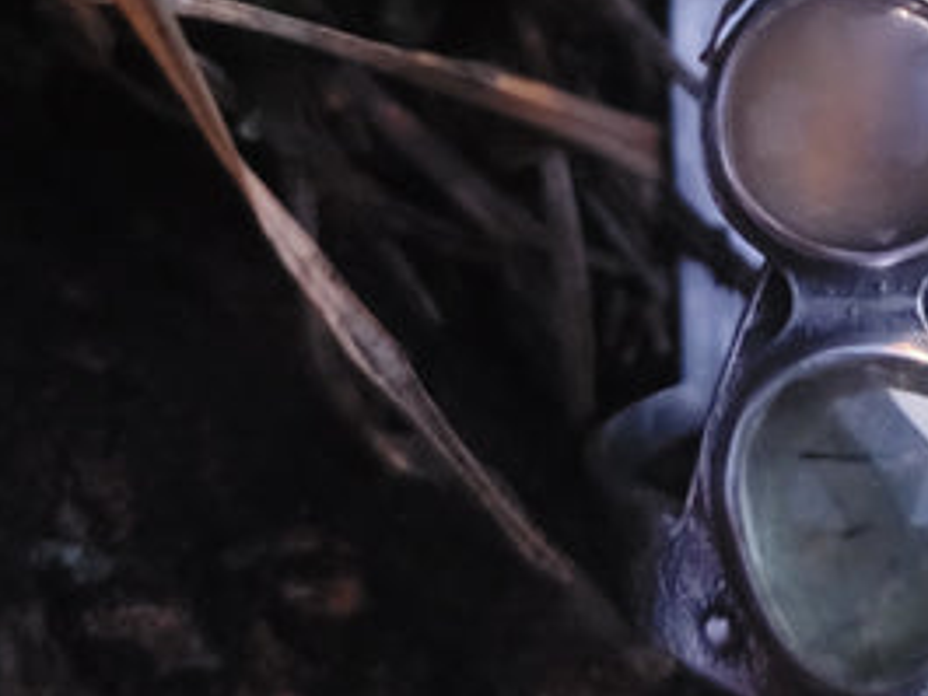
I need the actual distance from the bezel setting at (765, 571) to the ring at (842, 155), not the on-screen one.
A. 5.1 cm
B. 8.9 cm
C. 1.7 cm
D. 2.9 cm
C
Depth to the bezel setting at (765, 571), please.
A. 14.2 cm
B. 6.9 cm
A
